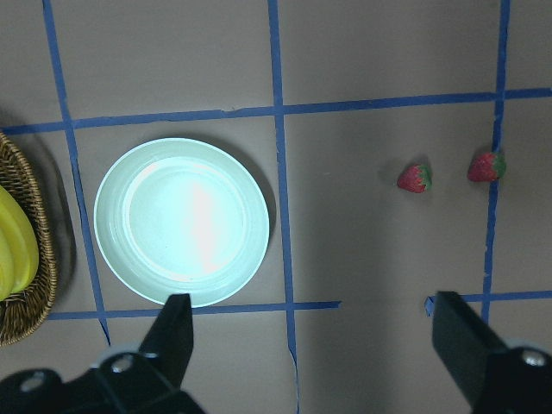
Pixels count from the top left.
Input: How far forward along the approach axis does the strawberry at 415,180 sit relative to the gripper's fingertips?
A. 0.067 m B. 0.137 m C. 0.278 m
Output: C
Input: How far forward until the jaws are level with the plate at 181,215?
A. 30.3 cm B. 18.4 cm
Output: A
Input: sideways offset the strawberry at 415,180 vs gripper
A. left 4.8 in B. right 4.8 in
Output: B
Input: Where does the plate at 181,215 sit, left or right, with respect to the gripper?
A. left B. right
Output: A
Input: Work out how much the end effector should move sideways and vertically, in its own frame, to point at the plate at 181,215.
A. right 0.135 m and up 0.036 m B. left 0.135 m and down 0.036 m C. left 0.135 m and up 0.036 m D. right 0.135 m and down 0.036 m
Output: B
